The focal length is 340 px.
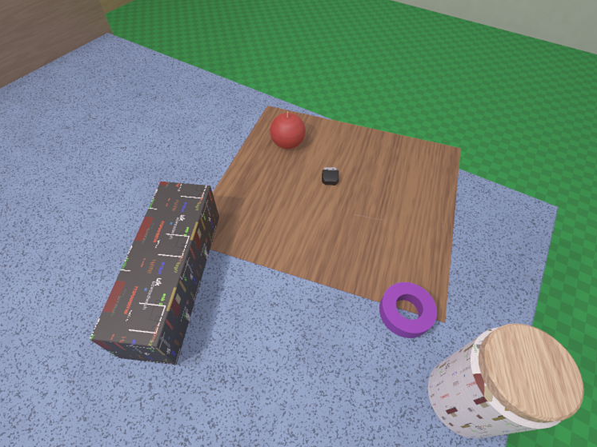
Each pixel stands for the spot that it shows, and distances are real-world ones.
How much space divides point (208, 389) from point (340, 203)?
30.7 cm

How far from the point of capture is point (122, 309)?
0.34 metres

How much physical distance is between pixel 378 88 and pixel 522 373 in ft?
6.62

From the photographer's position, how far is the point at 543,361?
10.48 inches

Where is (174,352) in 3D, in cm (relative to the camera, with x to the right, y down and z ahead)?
(-13.6, 14.0, 37.0)

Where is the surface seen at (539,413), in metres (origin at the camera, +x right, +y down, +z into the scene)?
(0.171, 0.134, 0.245)

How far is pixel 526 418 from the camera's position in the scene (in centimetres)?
25.3

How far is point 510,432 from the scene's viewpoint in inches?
11.23

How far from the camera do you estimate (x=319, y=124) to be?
0.63 metres

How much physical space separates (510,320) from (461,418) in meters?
0.17

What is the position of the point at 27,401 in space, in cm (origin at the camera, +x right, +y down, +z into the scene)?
(-28.8, 18.9, 35.7)

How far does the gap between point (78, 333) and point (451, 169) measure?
58.3cm

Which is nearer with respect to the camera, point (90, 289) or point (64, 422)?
point (64, 422)

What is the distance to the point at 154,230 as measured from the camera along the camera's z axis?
40.2cm

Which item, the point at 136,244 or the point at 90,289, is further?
the point at 90,289

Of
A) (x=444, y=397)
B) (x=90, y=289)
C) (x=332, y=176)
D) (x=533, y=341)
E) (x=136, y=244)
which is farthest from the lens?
(x=332, y=176)

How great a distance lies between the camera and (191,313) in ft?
1.37

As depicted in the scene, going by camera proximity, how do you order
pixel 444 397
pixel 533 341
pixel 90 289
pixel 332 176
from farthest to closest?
pixel 332 176
pixel 90 289
pixel 444 397
pixel 533 341

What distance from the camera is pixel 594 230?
146.2cm

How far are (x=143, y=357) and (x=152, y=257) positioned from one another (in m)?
0.11

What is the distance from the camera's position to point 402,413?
0.36 metres

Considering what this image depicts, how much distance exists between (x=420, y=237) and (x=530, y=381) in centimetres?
25.2

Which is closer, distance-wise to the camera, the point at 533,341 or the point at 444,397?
the point at 533,341
